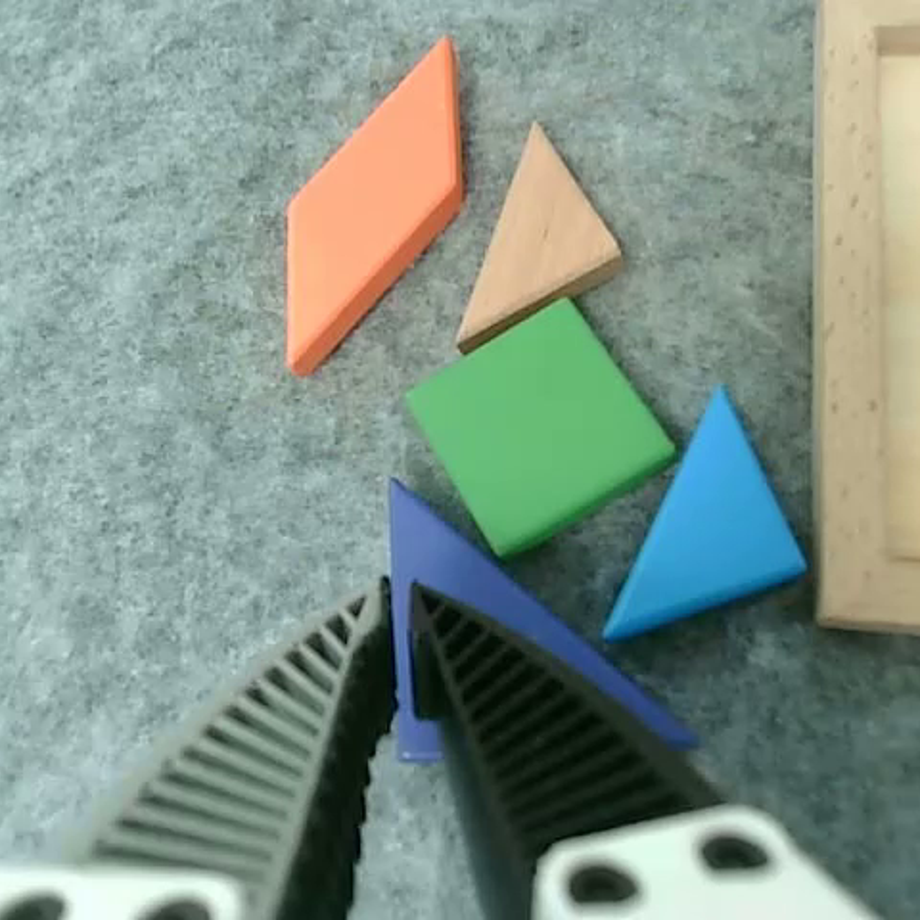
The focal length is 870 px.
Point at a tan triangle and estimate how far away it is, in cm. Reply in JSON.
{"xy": [535, 244], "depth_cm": 16.2}
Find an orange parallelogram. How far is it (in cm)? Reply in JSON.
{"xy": [372, 204], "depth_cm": 17.2}
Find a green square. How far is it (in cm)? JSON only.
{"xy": [535, 426], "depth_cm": 14.9}
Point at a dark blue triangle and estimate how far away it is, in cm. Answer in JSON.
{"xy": [453, 564], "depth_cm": 14.4}
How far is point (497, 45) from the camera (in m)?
0.179
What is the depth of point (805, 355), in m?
0.160
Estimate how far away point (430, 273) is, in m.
0.173
